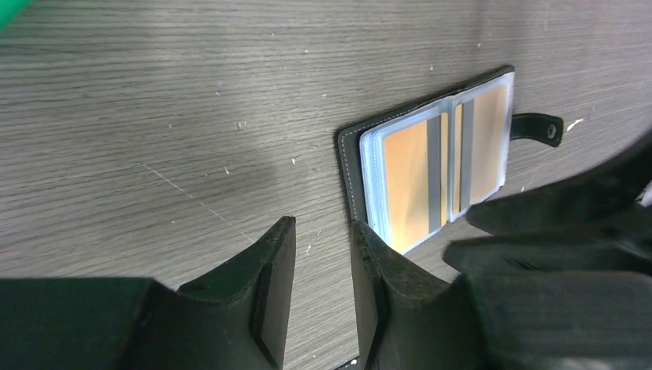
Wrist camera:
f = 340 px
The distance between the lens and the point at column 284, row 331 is 4.6 inches.
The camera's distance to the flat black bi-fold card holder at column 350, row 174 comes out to 7.5 inches.
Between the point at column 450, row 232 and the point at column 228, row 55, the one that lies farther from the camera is the point at column 450, row 232.
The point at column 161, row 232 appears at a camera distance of 5.9 inches.
